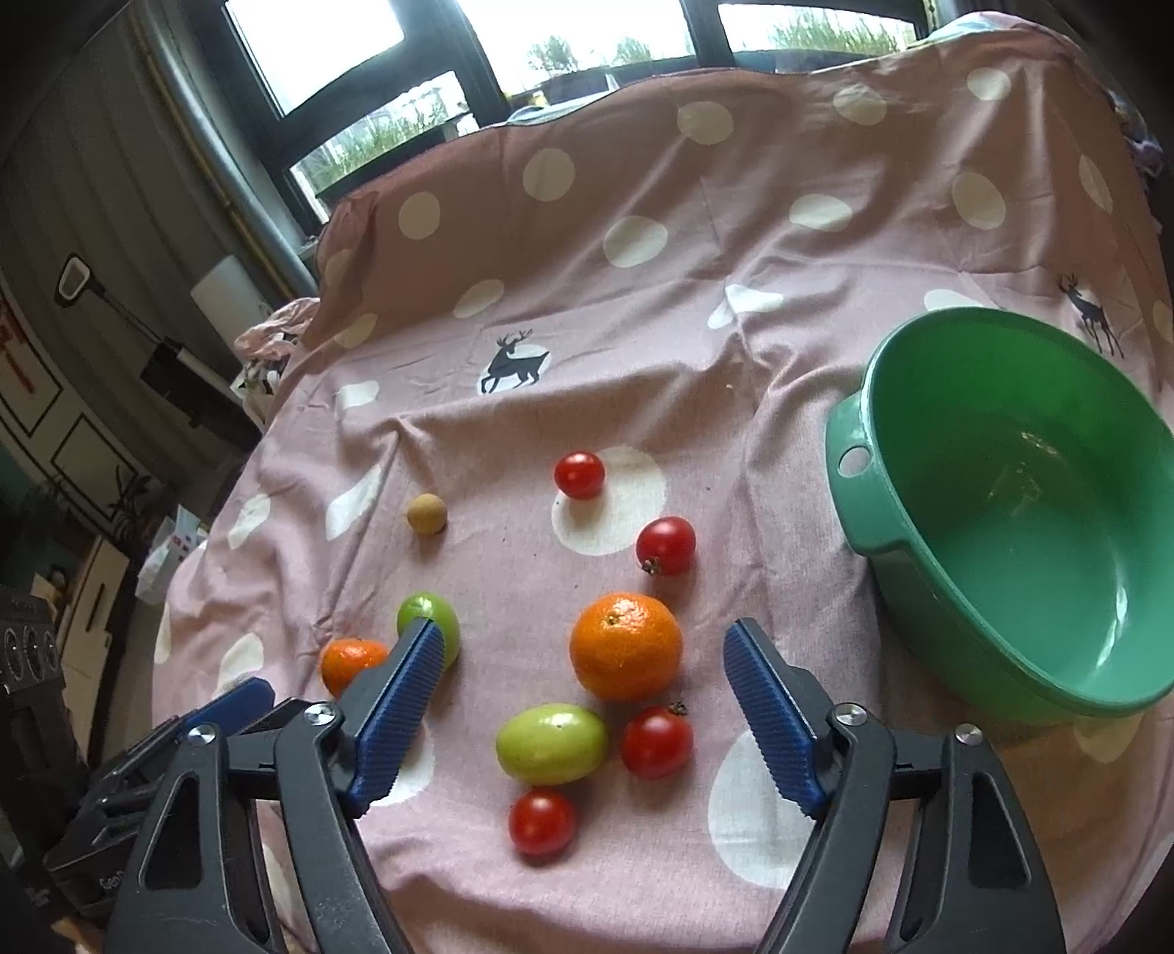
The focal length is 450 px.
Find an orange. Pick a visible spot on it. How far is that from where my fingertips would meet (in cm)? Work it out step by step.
Where the fingertips would meet: at (589, 628), depth ~ 12.9 cm
Orange: at (625, 641), depth ~ 16.4 cm
Forward = object depth - fingertip depth = 16.4 - 12.9 = 3.5 cm
Right of the fingertips ~ 1.4 cm
Down from the fingertips ~ 1.5 cm
Total distance = sqrt(forward**2 + right**2 + down**2) = sqrt(3.5**2 + 1.4**2 + 1.5**2) = 4.1 cm
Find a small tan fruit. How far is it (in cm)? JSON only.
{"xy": [425, 514], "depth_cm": 27.9}
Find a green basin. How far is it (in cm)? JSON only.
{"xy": [947, 478], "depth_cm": 18.5}
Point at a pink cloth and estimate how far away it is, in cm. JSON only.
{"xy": [706, 249], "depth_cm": 37.1}
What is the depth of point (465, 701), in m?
0.211
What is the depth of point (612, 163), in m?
0.417
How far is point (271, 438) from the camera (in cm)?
46.0
